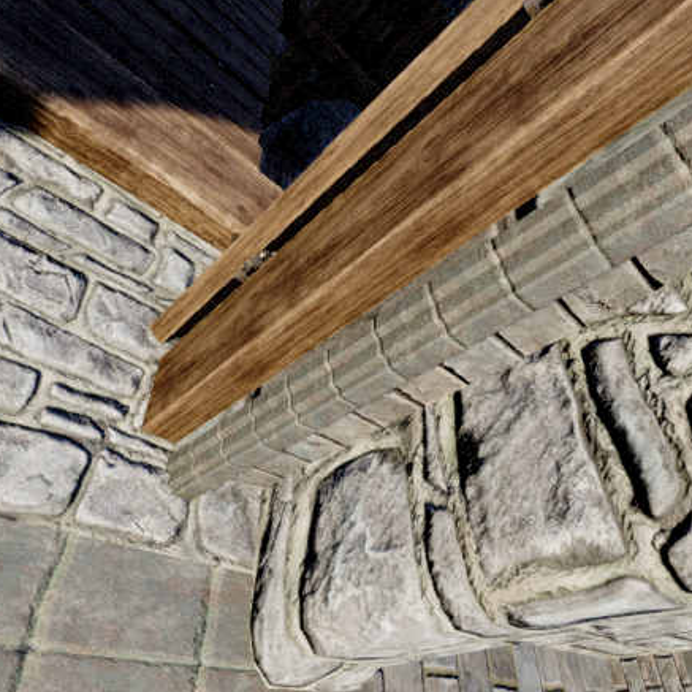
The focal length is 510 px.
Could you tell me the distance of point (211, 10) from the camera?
3.58 meters

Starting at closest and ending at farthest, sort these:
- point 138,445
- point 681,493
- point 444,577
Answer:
point 681,493 → point 444,577 → point 138,445

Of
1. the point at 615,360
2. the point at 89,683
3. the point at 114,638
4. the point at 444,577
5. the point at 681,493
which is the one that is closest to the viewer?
the point at 681,493

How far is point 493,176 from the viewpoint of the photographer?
3.60 ft

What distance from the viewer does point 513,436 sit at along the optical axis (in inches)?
53.9

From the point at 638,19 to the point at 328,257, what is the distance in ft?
2.72

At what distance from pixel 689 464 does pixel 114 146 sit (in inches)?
95.7

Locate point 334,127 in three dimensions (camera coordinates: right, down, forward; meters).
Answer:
(-0.24, -5.13, 12.14)

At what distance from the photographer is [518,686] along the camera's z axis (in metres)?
2.85

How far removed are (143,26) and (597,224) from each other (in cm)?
293

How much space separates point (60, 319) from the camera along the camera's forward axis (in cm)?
193

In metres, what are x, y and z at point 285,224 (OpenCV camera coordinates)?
(-0.20, -0.40, 1.70)

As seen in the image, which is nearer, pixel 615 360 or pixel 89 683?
pixel 615 360

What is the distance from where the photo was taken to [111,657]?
1510 millimetres

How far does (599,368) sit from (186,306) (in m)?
1.51

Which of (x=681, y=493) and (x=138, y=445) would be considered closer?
(x=681, y=493)

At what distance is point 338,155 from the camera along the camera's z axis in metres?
1.54

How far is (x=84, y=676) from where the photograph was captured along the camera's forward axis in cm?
144

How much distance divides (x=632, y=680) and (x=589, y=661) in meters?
0.38

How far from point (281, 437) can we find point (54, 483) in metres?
0.76

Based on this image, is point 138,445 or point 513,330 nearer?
point 513,330

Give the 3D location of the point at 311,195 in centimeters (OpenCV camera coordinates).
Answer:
(-11, -47, 163)

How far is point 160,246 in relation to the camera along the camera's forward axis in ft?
8.08
